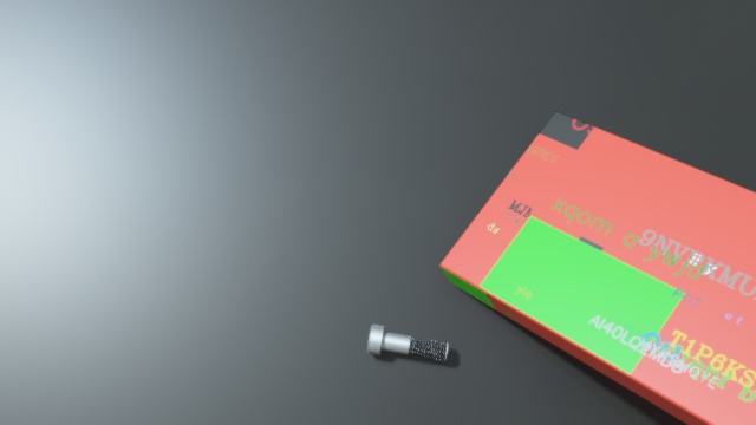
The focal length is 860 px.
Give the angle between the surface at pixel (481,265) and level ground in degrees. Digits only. 26
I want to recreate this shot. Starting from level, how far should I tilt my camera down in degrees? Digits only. 75
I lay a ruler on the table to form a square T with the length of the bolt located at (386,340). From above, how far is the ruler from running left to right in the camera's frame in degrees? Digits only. 77
